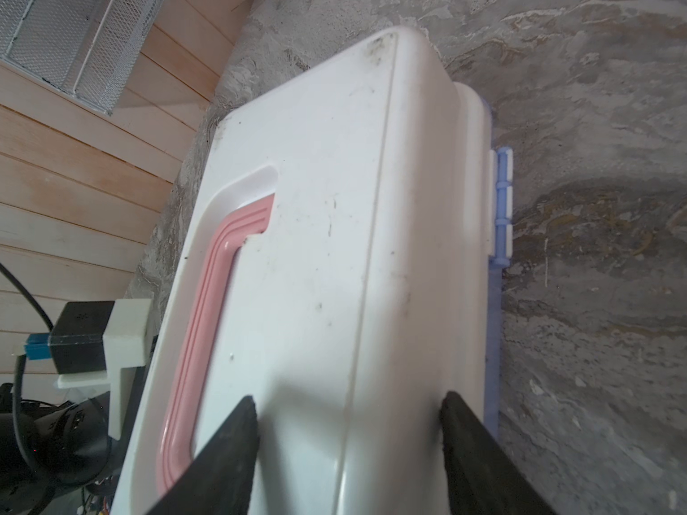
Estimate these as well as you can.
Query: Relative to my fingertips, how far to the side is the pink handle located at x=246, y=222?
Result: left: 4.3 centimetres
Query: how far forward along the approach axis is the pink handle located at x=246, y=222 relative to the finger tips
Result: roughly 6.7 centimetres
